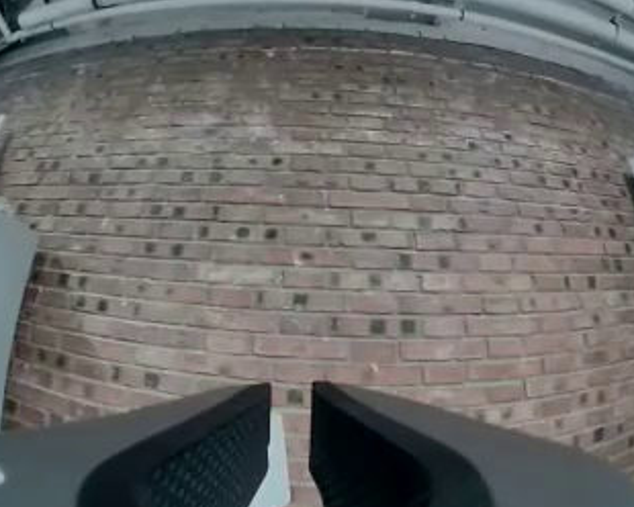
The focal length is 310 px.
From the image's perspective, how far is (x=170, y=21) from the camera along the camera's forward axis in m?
1.101

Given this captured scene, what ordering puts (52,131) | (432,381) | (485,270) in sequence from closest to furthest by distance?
(432,381) < (485,270) < (52,131)

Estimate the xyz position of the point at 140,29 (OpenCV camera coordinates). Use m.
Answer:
(-0.815, -1.039, 1.102)

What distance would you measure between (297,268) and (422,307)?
0.339 m

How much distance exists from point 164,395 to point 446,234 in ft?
2.830

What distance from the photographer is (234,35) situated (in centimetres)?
109.7

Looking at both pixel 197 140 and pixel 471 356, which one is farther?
pixel 197 140

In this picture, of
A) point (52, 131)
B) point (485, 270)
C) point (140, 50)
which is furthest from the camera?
point (140, 50)

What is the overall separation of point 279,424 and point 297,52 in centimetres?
122.6

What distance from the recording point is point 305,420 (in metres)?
0.692

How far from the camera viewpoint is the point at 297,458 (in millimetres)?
662

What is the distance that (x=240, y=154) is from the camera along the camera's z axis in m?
0.905

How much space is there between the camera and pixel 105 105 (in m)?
0.962

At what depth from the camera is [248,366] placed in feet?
2.373

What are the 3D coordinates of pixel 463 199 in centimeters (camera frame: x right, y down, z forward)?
(44.5, -15.9, 89.2)

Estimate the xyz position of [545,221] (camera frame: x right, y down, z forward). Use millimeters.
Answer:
(735, -91, 884)

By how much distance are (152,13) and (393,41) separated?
1077 mm

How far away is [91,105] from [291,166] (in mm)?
871

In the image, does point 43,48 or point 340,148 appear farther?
point 43,48

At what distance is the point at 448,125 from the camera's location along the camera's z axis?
98.0 centimetres

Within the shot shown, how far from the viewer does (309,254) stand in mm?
818

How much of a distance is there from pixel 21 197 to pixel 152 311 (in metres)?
0.720

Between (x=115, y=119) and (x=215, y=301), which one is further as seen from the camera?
(x=115, y=119)
